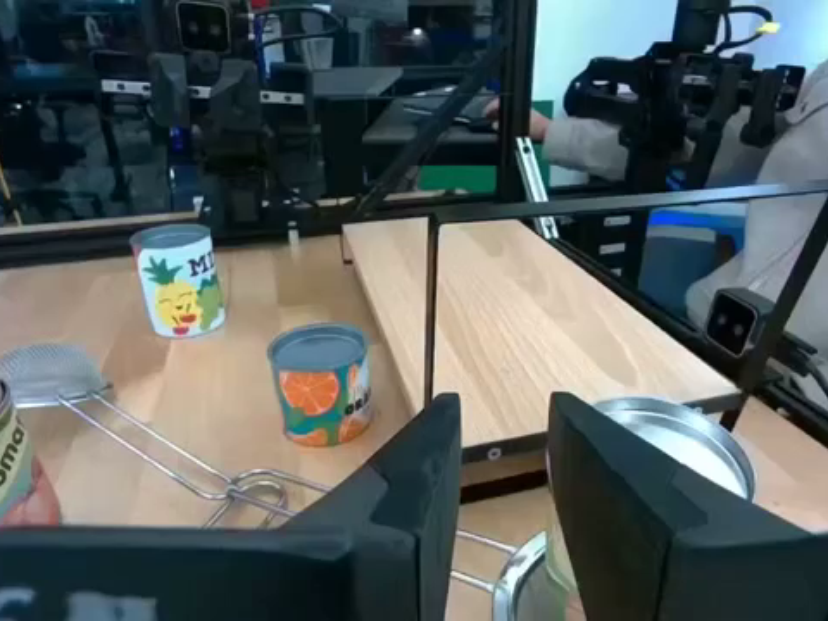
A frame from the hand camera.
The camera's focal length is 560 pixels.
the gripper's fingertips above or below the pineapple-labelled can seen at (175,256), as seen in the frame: Below
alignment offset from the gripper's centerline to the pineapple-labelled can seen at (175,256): Left 24 centimeters, down 6 centimeters
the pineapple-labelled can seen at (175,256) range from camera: 46 centimeters
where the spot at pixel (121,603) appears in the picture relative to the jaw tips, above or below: Below
